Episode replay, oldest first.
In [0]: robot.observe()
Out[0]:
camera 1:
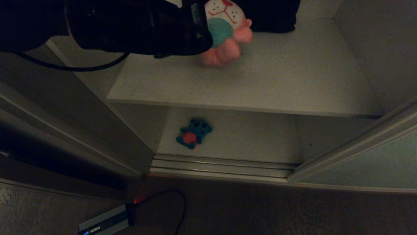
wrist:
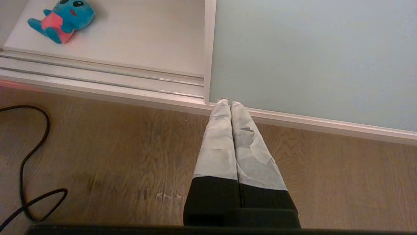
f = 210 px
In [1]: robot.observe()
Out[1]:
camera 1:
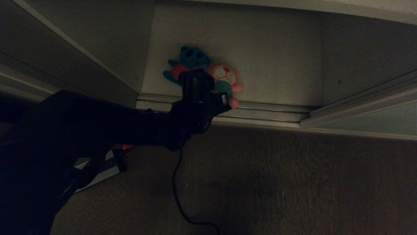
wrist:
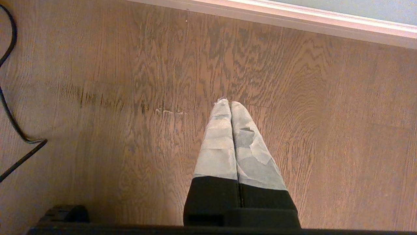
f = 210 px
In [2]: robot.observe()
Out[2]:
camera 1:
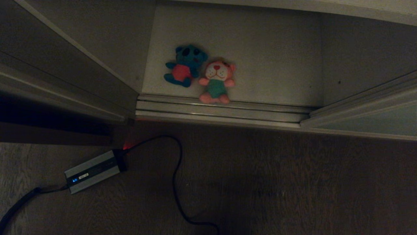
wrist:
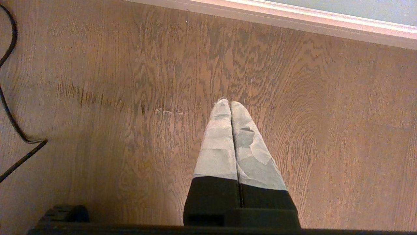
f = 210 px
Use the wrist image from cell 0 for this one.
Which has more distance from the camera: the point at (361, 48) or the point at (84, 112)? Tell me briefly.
the point at (84, 112)
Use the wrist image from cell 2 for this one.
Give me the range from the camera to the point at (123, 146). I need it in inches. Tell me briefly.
Roughly 22.6 inches from the viewpoint.
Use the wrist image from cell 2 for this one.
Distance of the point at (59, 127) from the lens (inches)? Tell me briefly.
Roughly 22.3 inches from the viewpoint.
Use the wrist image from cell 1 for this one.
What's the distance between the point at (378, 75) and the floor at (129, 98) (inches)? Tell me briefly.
Best guess: 27.4 inches.
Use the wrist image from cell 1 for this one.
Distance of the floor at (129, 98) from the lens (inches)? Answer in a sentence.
It's 22.4 inches away.
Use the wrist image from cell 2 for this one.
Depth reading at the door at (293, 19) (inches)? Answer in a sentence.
It's about 20.6 inches away.
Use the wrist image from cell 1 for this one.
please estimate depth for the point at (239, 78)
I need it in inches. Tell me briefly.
Maybe 22.6 inches.
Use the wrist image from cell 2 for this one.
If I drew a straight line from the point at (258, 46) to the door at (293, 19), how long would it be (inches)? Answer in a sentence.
They're about 4.2 inches apart.
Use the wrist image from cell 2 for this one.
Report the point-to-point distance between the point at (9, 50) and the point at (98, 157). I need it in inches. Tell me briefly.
Around 14.1 inches, point to point.
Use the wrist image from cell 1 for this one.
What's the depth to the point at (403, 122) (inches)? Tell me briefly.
23.6 inches, roughly.
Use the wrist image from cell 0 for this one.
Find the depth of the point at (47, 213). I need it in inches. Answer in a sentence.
The depth is 23.8 inches.
